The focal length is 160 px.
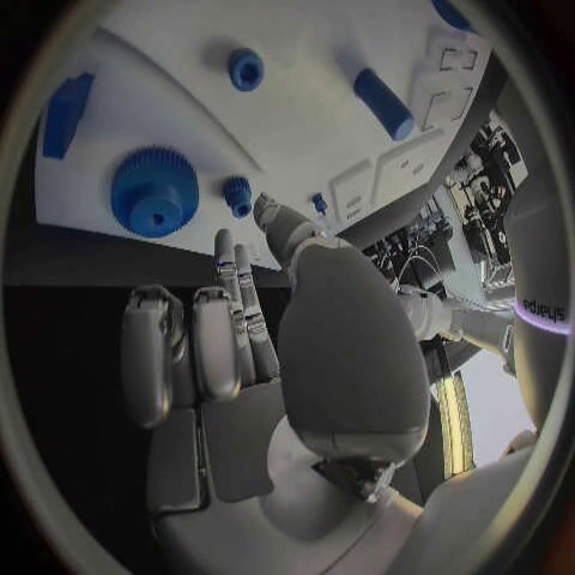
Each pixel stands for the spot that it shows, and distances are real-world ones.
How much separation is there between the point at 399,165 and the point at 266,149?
7.16 inches

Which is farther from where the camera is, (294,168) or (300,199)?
(300,199)

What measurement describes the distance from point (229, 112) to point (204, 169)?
4.1cm

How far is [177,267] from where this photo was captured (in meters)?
0.186

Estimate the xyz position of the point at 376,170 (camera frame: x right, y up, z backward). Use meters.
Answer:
(0.117, 0.117, -0.162)

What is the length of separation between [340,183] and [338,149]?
0.044m

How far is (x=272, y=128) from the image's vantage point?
0.273ft

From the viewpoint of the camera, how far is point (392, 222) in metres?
0.416

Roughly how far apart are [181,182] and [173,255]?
105 mm

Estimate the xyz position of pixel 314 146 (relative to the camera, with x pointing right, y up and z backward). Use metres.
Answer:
(0.025, 0.091, -0.110)

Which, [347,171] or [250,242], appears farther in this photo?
[250,242]

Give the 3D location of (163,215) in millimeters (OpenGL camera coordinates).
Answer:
(-76, 37, -82)

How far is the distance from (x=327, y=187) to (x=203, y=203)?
135 mm

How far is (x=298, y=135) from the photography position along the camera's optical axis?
9.5 centimetres

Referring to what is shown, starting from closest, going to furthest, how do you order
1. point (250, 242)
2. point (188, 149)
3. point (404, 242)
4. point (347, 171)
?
point (188, 149)
point (347, 171)
point (250, 242)
point (404, 242)

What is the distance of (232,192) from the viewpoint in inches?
4.28

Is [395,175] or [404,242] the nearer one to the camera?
[395,175]

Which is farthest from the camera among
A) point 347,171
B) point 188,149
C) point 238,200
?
point 347,171

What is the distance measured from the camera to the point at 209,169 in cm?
9.5

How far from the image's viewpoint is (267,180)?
12.9 cm

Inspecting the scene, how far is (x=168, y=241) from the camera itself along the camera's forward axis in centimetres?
13.3

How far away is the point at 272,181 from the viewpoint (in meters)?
0.133

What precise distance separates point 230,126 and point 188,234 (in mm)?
100
